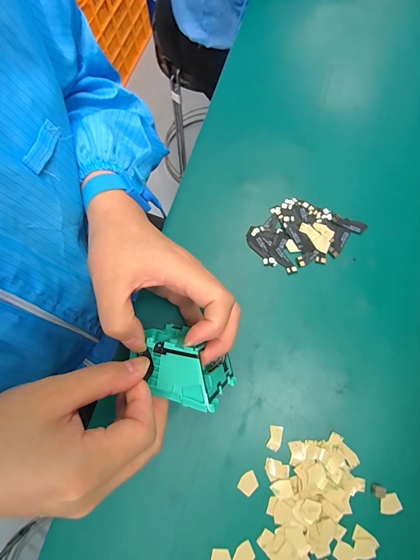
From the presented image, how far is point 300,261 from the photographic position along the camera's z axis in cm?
31.1

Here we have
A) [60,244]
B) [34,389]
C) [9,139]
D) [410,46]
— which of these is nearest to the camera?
[34,389]

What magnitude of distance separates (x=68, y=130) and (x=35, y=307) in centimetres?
13.6

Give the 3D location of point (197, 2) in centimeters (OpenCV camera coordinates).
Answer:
(-2.2, -48.2, 53.2)

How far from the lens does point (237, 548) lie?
24.7 cm

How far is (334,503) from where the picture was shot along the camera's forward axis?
251 millimetres

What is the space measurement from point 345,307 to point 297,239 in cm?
8.2

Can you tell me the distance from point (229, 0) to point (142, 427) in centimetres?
64.7

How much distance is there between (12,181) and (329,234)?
28.0 centimetres

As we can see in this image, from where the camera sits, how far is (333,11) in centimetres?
42.6

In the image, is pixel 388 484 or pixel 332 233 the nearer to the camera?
pixel 388 484

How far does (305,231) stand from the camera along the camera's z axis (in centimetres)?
31.7

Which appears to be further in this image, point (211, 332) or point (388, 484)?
point (388, 484)

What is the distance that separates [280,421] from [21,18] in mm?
349

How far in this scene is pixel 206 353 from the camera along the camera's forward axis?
21.8 centimetres

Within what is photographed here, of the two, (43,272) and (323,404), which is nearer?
(43,272)

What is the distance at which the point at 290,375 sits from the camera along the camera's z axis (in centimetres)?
28.0

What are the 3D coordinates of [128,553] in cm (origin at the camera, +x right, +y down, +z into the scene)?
(-6.8, 23.0, 25.8)

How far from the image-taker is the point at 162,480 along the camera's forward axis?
10.49 inches

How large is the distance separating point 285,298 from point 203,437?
0.149 meters

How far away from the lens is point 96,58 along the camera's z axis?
0.297 meters

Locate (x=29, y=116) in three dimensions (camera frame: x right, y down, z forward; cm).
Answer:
(-12.3, -11.2, 20.9)

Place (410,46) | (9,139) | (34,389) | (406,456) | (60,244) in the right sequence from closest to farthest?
(34,389) → (9,139) → (60,244) → (406,456) → (410,46)
